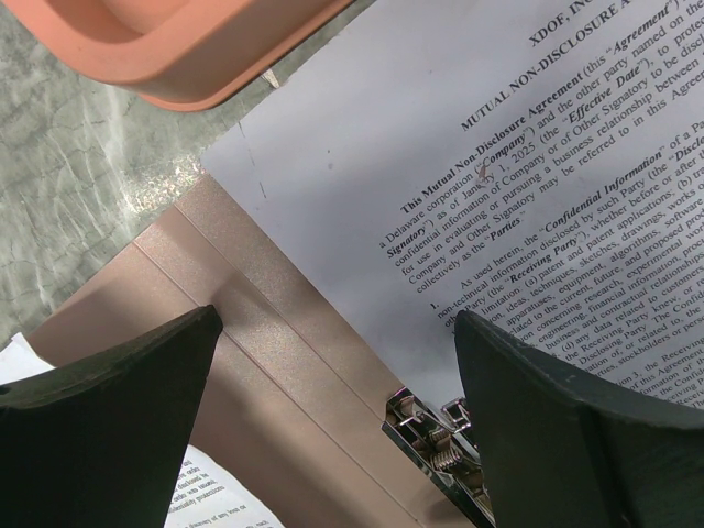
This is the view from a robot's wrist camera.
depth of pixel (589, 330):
15.2 centimetres.
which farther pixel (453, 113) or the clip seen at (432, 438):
The clip seen at (432, 438).
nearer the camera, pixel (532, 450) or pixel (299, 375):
Pixel (532, 450).
